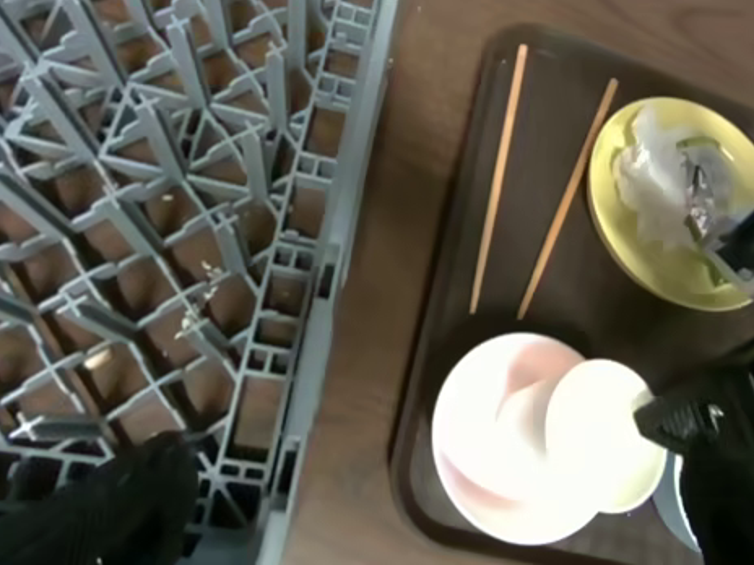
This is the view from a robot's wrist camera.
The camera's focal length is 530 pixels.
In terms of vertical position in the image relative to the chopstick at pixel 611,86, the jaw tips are further down.
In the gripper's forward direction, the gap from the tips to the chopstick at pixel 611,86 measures 41 cm.
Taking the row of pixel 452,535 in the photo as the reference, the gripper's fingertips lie above it.
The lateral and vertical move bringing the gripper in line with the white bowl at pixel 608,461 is 9 cm to the right and 14 cm down.
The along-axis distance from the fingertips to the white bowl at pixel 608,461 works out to 14 cm.
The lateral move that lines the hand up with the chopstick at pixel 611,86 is 15 cm to the right.
